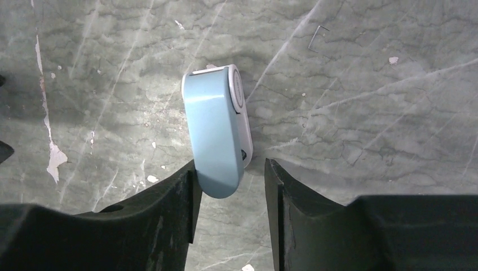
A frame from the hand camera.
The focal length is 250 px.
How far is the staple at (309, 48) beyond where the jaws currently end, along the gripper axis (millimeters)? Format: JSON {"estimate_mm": 37}
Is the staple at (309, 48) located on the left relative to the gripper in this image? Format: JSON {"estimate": false}
